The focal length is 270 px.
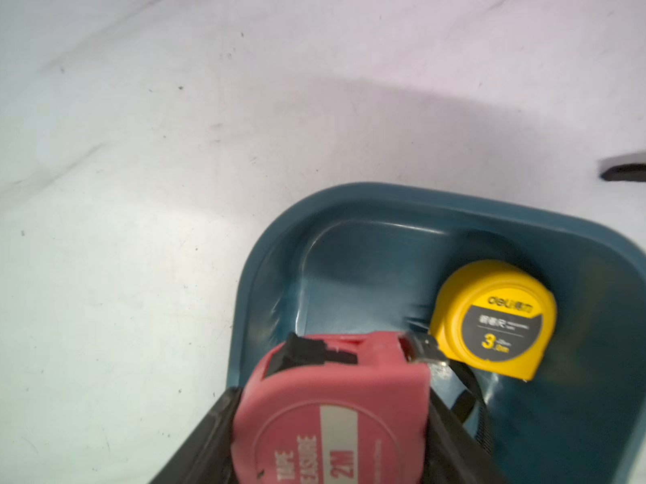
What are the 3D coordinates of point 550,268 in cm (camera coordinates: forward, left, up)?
(14.3, -11.7, -1.3)

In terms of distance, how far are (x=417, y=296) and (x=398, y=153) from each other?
0.258ft

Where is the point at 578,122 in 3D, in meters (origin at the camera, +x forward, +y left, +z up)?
(0.143, -0.132, 0.058)

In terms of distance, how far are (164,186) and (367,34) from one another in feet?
0.445

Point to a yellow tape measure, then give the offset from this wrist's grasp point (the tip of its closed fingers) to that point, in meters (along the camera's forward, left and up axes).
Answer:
[494, 318], offset (0.043, -0.088, 0.014)

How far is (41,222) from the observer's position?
0.539 ft

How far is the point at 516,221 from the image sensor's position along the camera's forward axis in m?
0.093

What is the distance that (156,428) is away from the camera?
190 millimetres

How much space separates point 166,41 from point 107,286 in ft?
0.461

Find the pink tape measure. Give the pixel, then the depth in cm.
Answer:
(323, 431), 7.1 cm

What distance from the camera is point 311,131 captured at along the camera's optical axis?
149mm

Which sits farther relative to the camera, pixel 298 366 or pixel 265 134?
pixel 265 134

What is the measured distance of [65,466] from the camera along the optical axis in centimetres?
20.0

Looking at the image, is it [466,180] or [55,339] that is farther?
[55,339]

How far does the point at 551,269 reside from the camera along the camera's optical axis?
0.465 feet

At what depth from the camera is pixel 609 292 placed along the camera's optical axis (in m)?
0.116

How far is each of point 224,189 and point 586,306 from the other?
0.191 m

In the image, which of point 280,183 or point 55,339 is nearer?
point 280,183

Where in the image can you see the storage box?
(403, 201)

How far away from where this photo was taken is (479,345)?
0.142 meters
